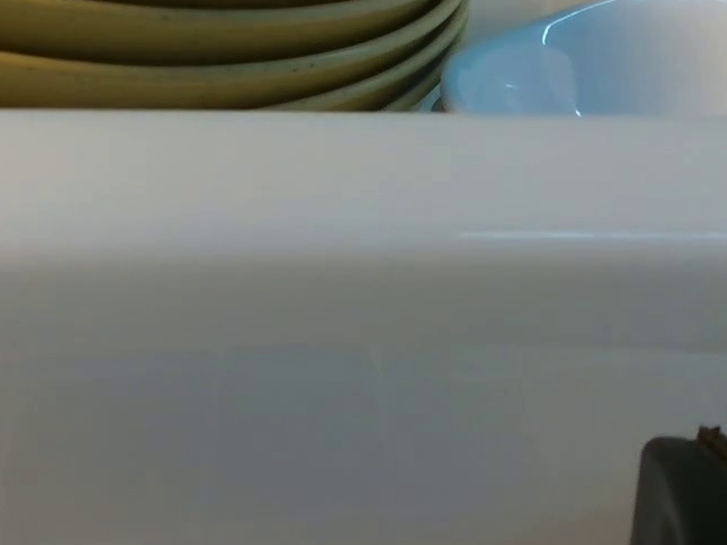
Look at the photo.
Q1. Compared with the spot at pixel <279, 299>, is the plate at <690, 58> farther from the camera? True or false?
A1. true

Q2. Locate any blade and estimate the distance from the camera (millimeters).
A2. I'd need a view that shows the blade, and this one doesn't.

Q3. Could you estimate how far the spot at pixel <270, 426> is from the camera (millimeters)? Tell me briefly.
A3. In camera coordinates, the spot at pixel <270, 426> has a depth of 173 millimeters.

